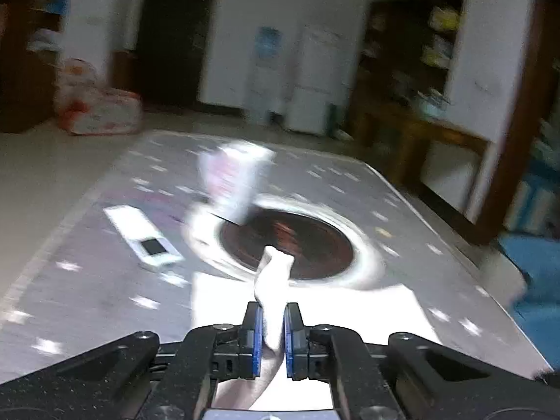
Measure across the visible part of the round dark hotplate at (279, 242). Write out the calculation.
True size ~ 22.0 cm
Edge pixels: (220, 229), (352, 259)
Size in pixels = sqrt((352 - 220)**2 + (259 - 229)**2) = 135 px
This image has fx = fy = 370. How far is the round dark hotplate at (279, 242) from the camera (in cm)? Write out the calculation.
Depth = focal length * true size / size in pixels = 370 * 22.0 / 135 = 60.3 cm
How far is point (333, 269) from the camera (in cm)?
54.4
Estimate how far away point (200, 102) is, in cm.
470.5
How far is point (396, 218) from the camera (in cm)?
77.6
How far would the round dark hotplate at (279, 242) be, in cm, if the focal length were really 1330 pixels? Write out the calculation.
Depth = focal length * true size / size in pixels = 1330 * 22.0 / 135 = 216.7 cm
